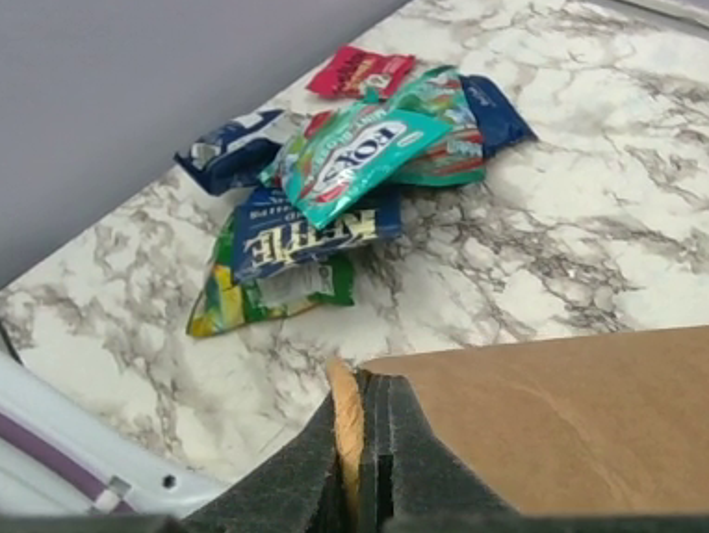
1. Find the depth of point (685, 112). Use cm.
64.8
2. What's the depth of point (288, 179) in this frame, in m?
0.648
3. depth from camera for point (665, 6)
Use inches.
29.9
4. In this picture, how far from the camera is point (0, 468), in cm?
25.8
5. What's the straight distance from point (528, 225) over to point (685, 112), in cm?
18.7
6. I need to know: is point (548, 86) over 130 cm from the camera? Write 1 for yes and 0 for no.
0
